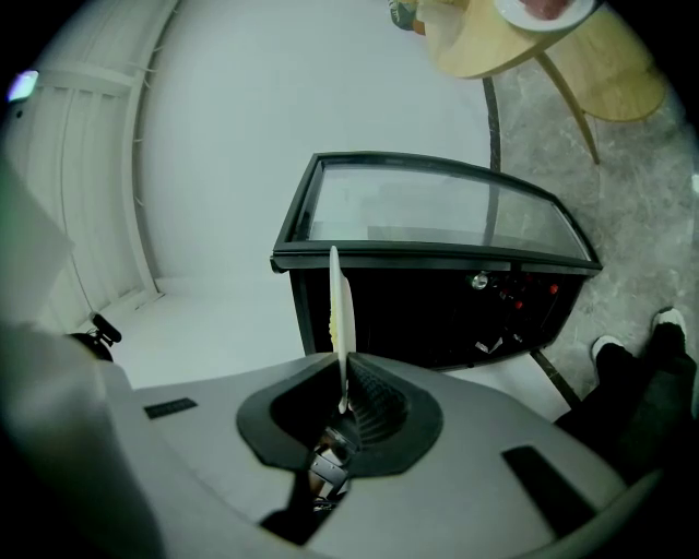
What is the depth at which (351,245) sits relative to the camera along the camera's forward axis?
0.799ft

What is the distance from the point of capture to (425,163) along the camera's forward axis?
407 mm

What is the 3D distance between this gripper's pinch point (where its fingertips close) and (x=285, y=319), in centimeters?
83.7

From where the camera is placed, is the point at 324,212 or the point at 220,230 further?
the point at 220,230

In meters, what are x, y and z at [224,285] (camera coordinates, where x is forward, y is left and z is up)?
(1.008, 0.877, -0.069)

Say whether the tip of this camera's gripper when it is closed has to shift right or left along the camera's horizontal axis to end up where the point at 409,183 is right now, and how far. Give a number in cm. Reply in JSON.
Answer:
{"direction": "right", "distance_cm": 16.9}

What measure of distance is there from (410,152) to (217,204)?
111.6cm

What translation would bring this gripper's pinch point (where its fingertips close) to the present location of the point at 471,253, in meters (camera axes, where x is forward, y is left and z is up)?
(0.125, -0.207, 0.089)

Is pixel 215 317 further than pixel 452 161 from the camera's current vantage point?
Yes

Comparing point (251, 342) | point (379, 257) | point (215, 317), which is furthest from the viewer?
point (215, 317)

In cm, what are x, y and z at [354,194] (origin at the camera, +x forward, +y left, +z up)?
(36.8, -1.4, 19.2)

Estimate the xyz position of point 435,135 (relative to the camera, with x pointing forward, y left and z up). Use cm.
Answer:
(64.0, -44.6, 72.1)

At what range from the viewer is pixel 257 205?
0.802 meters

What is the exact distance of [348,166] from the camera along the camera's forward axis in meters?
0.424

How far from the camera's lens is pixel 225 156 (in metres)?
0.686

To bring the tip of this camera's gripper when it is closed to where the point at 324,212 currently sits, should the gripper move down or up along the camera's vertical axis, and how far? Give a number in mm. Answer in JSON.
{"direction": "up", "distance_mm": 187}

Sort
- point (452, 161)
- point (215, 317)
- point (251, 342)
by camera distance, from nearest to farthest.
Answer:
point (452, 161), point (251, 342), point (215, 317)

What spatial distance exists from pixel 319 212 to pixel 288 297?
0.794 metres

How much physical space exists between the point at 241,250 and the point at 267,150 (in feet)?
1.941

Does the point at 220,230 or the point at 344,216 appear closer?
the point at 344,216

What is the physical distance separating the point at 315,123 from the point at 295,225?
75.2 centimetres

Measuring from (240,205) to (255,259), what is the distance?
325 mm

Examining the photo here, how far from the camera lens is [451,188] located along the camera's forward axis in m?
0.391

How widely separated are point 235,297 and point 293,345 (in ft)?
2.167

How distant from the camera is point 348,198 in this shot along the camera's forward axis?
36.0 centimetres

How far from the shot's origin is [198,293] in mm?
1053

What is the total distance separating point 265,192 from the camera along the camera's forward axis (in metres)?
0.774
